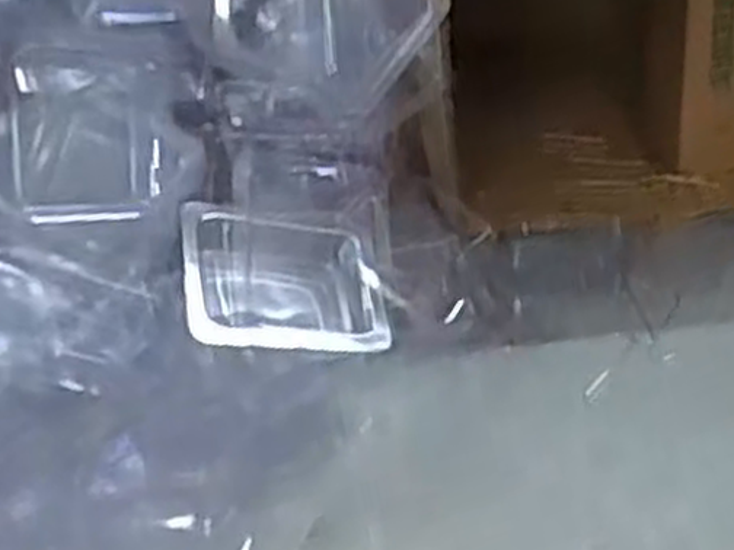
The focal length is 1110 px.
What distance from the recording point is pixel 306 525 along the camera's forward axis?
1.709 ft

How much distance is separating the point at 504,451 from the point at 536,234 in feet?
0.608

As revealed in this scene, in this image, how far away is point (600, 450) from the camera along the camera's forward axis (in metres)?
0.544

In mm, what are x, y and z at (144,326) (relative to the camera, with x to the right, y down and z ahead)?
(-100, 23, 547)

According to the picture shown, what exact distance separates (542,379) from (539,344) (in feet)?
0.107

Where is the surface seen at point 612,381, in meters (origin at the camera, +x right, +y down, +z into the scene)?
(0.131, 0.058, 0.584)

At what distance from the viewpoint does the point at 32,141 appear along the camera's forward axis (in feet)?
1.841

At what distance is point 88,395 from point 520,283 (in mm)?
248

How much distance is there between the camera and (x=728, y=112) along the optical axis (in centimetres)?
72.8

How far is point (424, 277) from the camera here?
0.672 m

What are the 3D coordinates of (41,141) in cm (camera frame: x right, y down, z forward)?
(-15.0, -6.4, 56.0)

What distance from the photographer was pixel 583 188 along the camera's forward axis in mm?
778

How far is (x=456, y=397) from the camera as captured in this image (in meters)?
0.582

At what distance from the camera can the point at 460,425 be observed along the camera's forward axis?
0.566 metres

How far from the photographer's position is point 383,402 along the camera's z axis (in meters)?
0.579
